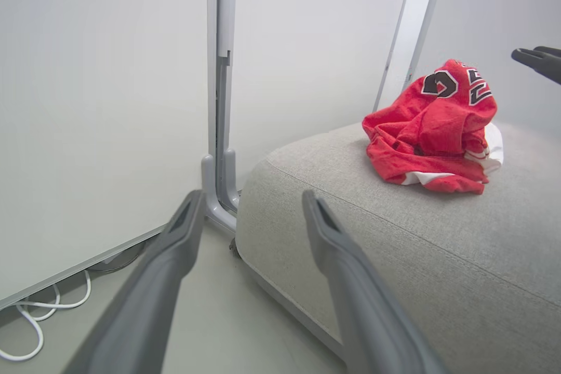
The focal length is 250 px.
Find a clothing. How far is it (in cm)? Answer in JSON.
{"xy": [433, 130], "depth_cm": 33.1}
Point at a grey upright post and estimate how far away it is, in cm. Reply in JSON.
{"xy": [222, 104], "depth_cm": 68.1}
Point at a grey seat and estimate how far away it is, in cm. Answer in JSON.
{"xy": [449, 239], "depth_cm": 29.0}
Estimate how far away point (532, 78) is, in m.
0.84
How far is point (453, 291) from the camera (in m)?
0.27
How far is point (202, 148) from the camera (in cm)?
68.3
